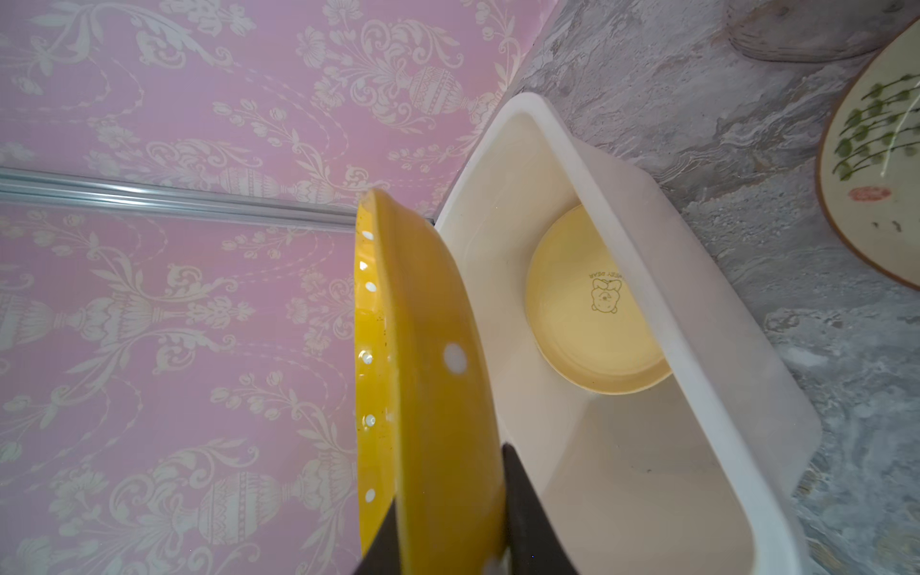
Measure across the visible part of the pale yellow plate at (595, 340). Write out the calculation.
Real size: about 19.0 cm
Edge pixels: (543, 238), (623, 393)
Apparent size = sqrt((623 - 543)^2 + (393 - 238)^2) = 174 px
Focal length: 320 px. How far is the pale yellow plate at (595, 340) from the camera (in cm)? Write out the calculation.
Distance = focal length * real size / apparent size = 320 * 19.0 / 174 = 34.9 cm
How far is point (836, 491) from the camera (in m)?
0.23
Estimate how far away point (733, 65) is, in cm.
28.8
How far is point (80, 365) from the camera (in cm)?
44.7
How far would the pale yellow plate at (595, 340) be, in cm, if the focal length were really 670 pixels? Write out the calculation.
Distance = focal length * real size / apparent size = 670 * 19.0 / 174 = 73.2 cm
